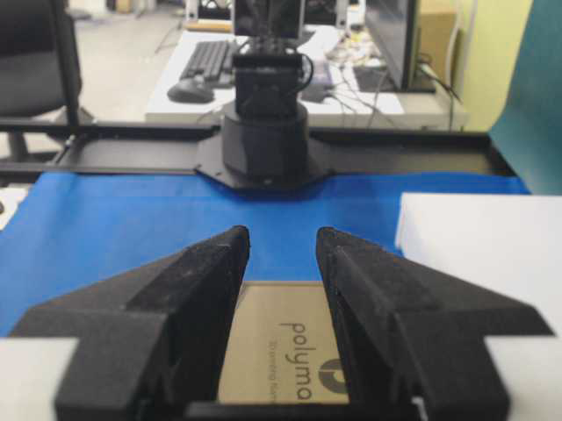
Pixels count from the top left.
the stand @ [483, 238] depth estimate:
578 millimeters
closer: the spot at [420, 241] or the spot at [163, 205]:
the spot at [420, 241]
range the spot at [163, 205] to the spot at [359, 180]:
272 millimeters
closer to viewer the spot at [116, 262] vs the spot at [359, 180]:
the spot at [116, 262]
